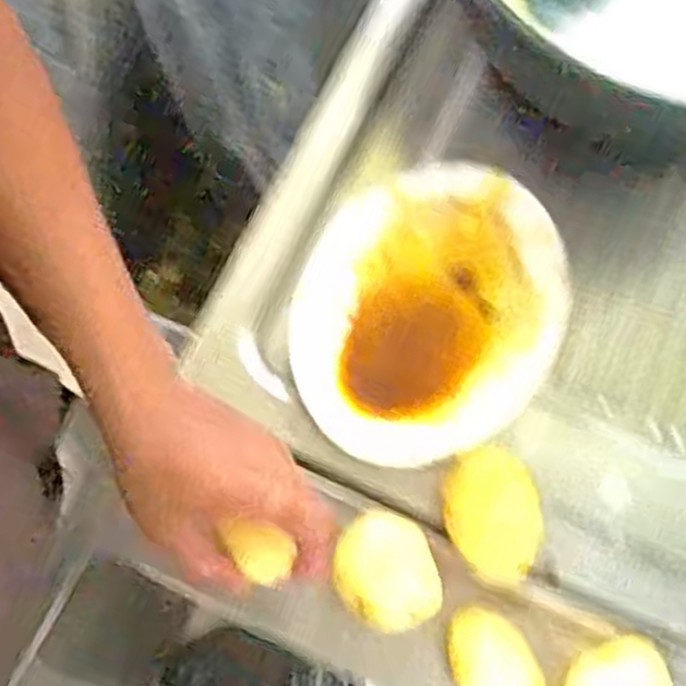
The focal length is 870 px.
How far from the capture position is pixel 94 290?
0.476m

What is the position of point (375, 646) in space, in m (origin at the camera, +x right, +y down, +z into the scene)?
(0.021, 0.191, 0.542)

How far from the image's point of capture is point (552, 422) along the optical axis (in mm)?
608

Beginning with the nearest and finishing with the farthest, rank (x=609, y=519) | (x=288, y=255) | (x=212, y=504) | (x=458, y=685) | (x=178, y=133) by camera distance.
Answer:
(x=212, y=504), (x=458, y=685), (x=609, y=519), (x=288, y=255), (x=178, y=133)

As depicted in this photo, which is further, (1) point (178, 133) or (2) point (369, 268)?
(1) point (178, 133)

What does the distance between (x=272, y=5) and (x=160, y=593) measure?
69.0 cm

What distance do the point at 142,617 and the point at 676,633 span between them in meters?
0.697

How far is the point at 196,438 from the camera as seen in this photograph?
1.570 ft

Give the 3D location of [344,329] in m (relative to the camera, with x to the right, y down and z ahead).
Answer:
(0.001, -0.009, 0.620)

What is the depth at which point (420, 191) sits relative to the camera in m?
0.642

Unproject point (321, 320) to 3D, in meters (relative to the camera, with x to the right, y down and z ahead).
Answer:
(-0.016, -0.016, 0.622)

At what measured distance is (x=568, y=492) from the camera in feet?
1.929

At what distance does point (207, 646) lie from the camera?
1.044 metres

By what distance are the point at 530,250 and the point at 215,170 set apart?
0.628m

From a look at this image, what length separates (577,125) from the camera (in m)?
0.702

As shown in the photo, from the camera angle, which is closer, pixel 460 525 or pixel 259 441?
pixel 259 441

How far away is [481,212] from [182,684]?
0.703m

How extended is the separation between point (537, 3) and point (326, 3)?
28.8cm

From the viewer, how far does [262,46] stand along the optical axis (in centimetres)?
97.8

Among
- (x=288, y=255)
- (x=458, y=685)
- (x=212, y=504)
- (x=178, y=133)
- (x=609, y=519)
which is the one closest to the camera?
(x=212, y=504)

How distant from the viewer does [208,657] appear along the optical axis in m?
1.040

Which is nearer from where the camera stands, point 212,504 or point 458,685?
point 212,504

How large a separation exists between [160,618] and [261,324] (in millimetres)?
572
